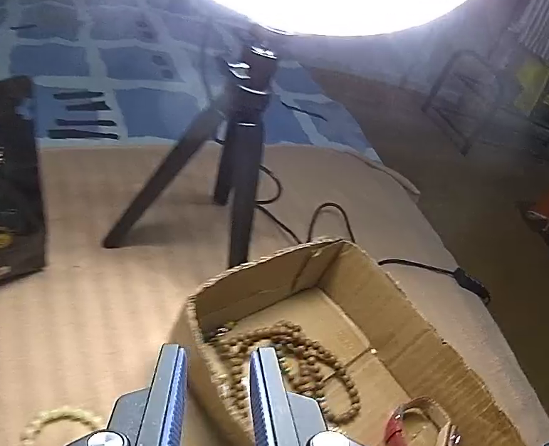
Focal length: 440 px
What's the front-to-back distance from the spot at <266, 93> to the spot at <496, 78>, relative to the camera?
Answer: I'd say 51.7 inches.
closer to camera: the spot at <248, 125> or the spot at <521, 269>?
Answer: The spot at <248, 125>, it seems.
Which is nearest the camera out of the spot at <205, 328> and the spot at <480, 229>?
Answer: It looks like the spot at <205, 328> is nearer.
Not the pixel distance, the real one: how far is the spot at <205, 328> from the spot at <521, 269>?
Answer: ~51.5 inches
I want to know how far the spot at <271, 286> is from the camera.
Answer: Its depth is about 13.5 inches.
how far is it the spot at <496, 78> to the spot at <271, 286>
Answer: Roughly 66.8 inches.
